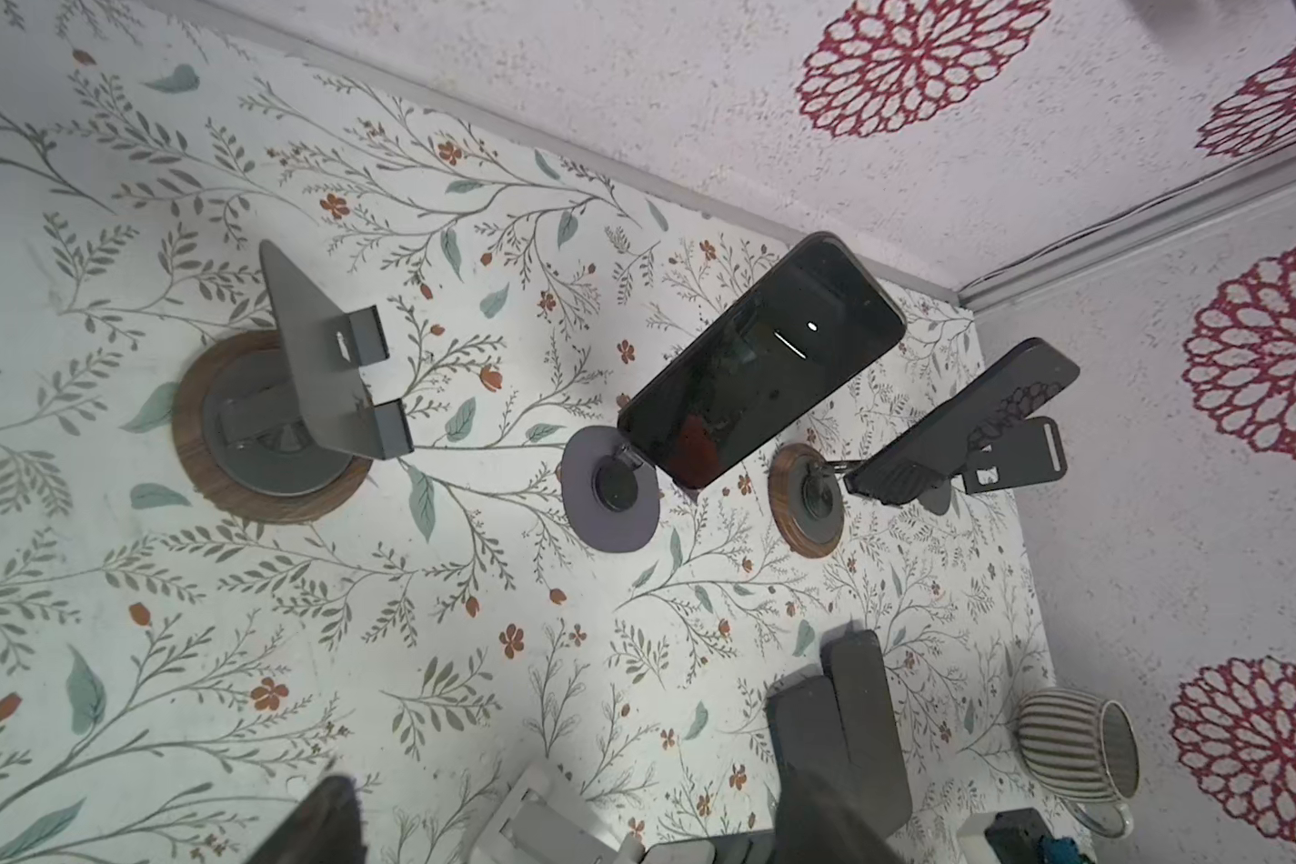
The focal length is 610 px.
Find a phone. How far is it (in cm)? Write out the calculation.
Position in the image: (814, 321)
Edge pixels: (652, 461), (869, 274)
Apparent span = sqrt((869 - 652)**2 + (461 - 274)**2) = 286 px
Physical span ~ 14.5 cm
Depth = focal length * physical span / apparent span = 610 * 14.5 / 286 = 30.9 cm
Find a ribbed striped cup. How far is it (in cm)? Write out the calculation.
Position in the image: (1075, 730)
Edge pixels: (1069, 809), (1085, 693)
Apparent span = sqrt((1085 - 1069)**2 + (809 - 693)**2) = 117 px
Physical span ~ 11.0 cm
Depth = focal length * physical span / apparent span = 610 * 11.0 / 117 = 57.4 cm
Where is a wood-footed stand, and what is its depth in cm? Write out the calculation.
Position in the image: (808, 496)
Edge pixels: (806, 444), (806, 557)
Apparent span = 557 - 444 = 113 px
Physical span ~ 9.2 cm
Depth = focal length * physical span / apparent span = 610 * 9.2 / 113 = 49.7 cm
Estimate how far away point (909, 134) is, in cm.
54.8
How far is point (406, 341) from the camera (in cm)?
35.9
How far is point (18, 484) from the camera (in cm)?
25.2
